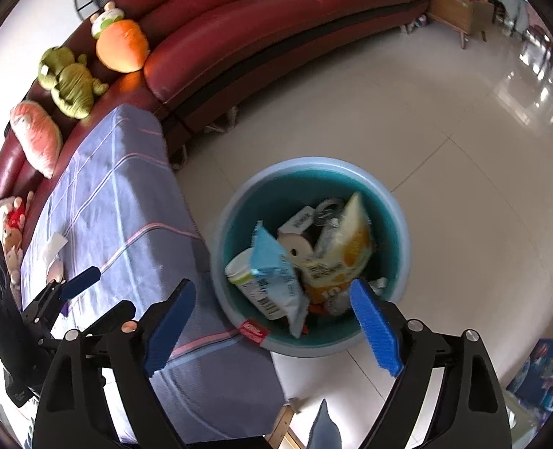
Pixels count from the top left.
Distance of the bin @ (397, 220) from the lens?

Approximately 21.8 cm.

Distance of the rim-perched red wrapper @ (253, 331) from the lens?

Approximately 22.8 cm.

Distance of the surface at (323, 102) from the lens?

Approximately 83.1 cm.

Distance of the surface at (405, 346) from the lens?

Approximately 6.2 cm.

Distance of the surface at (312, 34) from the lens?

Approximately 64.6 cm.

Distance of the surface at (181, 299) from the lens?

Approximately 9.3 cm.

